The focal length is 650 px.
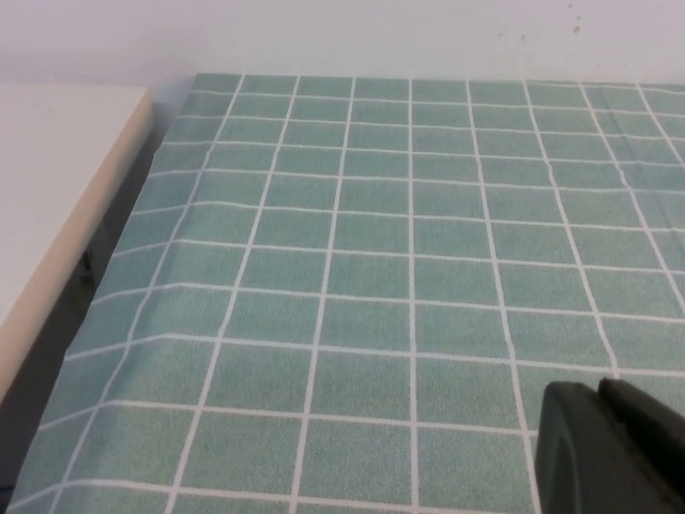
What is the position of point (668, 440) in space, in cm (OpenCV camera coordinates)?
(4.5, 2.5, 9.1)

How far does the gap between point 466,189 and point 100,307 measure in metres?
0.23

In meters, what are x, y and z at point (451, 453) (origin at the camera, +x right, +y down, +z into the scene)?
(0.044, 0.079, 0.270)

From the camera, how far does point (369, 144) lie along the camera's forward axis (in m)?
0.45

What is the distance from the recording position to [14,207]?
38.7 centimetres

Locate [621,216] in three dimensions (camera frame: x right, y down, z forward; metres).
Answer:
(0.167, -0.028, 0.396)

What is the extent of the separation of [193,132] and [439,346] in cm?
25.1

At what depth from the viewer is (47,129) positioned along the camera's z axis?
1.499 ft

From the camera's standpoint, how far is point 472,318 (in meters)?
0.33

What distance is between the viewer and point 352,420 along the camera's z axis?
0.28m

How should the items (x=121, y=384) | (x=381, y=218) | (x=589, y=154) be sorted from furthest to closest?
(x=589, y=154)
(x=381, y=218)
(x=121, y=384)

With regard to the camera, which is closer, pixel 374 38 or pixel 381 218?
pixel 381 218

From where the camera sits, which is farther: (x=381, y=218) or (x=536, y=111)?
(x=536, y=111)

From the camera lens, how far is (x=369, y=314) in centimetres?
32.9

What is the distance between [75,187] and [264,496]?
245 mm

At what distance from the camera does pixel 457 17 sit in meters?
0.49

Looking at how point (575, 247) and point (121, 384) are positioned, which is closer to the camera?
point (121, 384)

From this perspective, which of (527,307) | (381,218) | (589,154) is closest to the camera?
(527,307)

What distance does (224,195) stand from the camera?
405 millimetres

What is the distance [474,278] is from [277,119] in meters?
0.21

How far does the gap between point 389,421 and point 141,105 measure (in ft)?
1.11

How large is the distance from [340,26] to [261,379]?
31.2 cm

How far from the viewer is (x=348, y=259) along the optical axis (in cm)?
36.1
